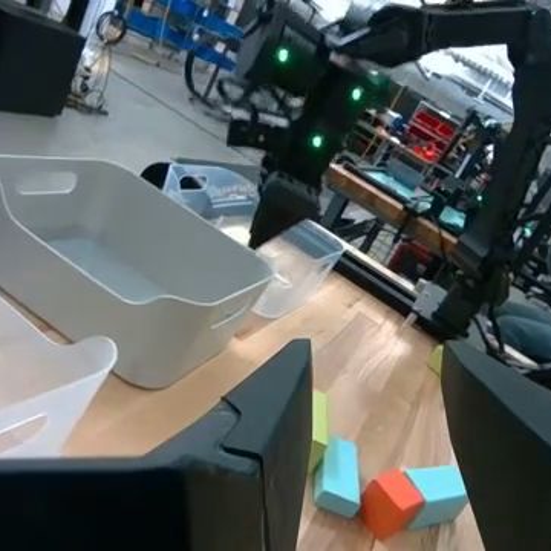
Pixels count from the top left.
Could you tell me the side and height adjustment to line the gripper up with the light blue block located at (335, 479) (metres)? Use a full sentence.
You point straight at the light blue block located at (335, 479) after moving 0.017 meters to the left and 0.191 meters down.
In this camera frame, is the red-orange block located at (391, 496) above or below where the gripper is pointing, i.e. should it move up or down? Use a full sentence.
Pointing the TCP at the red-orange block located at (391, 496) means moving it in the image down.
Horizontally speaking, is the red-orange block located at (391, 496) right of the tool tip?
yes
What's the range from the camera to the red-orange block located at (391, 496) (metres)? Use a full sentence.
The camera sees the red-orange block located at (391, 496) at a depth of 0.332 meters.
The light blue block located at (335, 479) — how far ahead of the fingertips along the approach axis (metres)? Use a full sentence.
For the fingertips to be even with the light blue block located at (335, 479), the arm must advance 0.178 meters.
